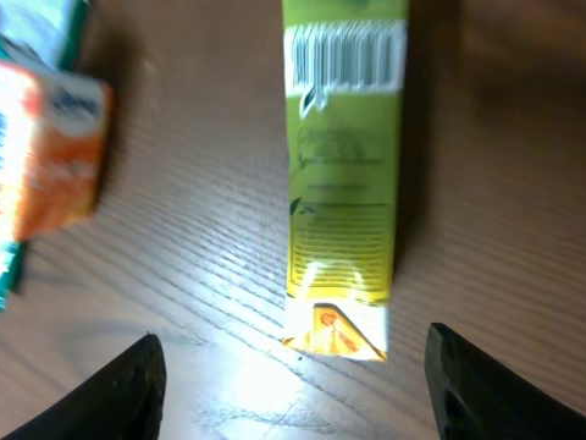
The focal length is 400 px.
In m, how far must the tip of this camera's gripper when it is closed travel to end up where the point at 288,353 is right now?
0.115

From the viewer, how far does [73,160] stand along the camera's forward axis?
0.181m

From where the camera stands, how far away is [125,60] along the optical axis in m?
0.193

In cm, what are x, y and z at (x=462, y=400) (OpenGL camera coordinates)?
(3.2, -3.5, -7.6)

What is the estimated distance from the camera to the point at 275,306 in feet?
0.660

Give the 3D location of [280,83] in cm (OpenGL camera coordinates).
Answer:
(-0.6, 6.2, -18.0)

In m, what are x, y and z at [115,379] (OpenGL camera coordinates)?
(-0.032, -0.029, -0.071)

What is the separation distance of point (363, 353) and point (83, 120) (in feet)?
0.516

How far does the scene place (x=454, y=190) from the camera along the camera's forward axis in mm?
173

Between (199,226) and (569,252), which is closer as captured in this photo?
(569,252)

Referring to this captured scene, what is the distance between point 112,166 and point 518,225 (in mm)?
197

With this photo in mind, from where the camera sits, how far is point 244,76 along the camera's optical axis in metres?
0.183

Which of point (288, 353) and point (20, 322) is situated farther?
point (20, 322)

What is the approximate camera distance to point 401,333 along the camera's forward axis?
19.0 centimetres

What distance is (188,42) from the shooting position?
18.5 cm

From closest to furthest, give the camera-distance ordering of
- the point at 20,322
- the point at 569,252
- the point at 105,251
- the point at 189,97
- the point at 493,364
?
the point at 493,364 → the point at 569,252 → the point at 189,97 → the point at 105,251 → the point at 20,322

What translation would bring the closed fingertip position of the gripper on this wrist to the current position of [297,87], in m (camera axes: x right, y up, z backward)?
(0.004, 0.075, -0.025)

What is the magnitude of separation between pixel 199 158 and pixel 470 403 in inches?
6.25

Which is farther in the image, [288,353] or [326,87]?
[288,353]

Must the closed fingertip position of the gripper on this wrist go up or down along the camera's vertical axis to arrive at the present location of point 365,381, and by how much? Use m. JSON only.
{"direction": "down", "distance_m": 0.046}

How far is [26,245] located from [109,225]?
0.060m

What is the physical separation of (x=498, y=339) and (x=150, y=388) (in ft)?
0.516

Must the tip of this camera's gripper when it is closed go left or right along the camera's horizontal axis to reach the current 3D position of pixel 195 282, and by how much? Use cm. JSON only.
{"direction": "left", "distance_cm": 4.9}

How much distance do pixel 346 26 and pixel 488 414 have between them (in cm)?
10.3

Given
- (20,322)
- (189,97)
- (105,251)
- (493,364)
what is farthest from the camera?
(20,322)

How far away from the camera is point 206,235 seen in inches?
7.95

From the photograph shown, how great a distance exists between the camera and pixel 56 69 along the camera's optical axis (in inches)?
7.62
